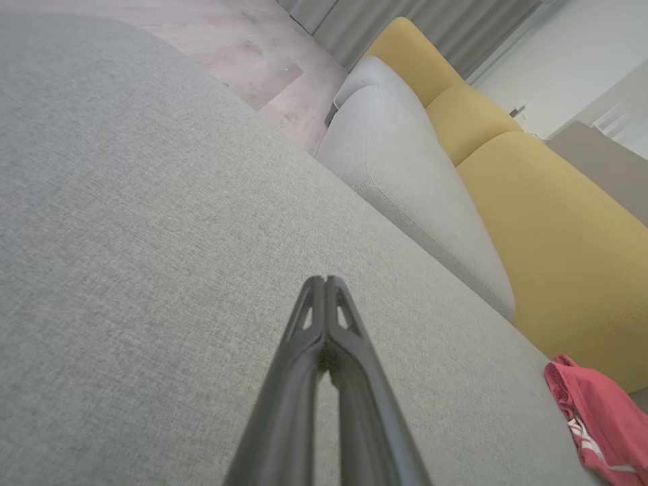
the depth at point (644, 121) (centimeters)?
159.8

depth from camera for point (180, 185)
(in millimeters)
223

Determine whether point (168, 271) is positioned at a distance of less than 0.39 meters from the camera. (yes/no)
yes

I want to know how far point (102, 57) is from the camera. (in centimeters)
26.9

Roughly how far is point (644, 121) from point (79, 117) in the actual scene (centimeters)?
230.1

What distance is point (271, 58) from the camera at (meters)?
1.913

